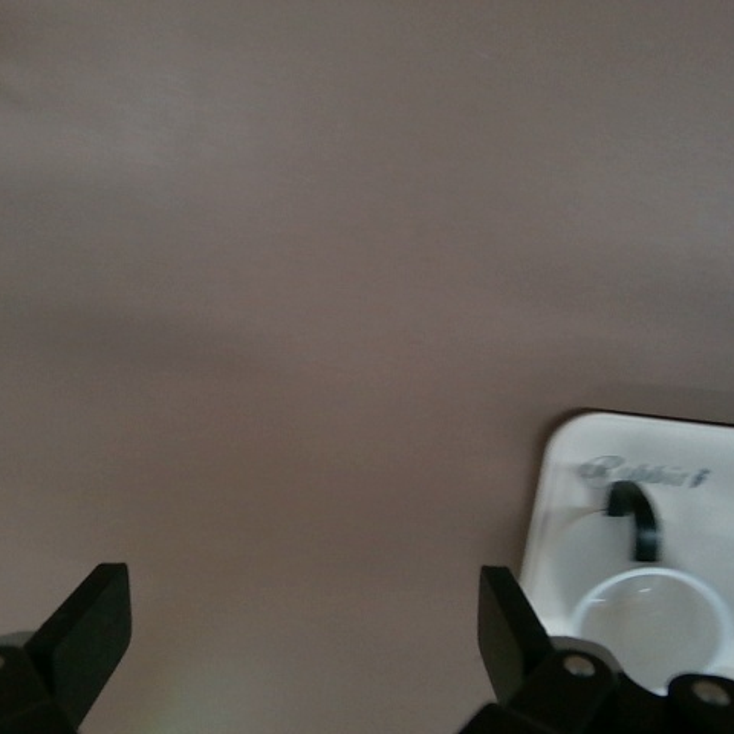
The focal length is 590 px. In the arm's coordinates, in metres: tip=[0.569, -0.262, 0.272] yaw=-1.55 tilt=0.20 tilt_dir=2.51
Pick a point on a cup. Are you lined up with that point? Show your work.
Cup: pixel (658, 618)
Where the gripper would land: (373, 364)
Error right in the picture ≈ 0.202 m
Error up in the picture ≈ -0.172 m
Picture right, in the arm's axes = (cos(yaw), sin(yaw)) = (cos(-1.55), sin(-1.55)) = (0.021, -1.000)
Picture up, in the arm's axes = (-sin(yaw), cos(yaw)) = (1.000, 0.021)
Move = error right × picture right + error up × picture up = 0.202 × (0.021, -1.000) + (-0.172) × (1.000, 0.021) = (-0.168, -0.206) m
Goal = tip + move = (0.569, -0.262) + (-0.168, -0.206) = (0.401, -0.468) m
Distance to move = √((-0.168)² + (-0.206)²) = 0.266 m
Lined up (within 0.02 m)? 0.266 ≥ 0.02, so no
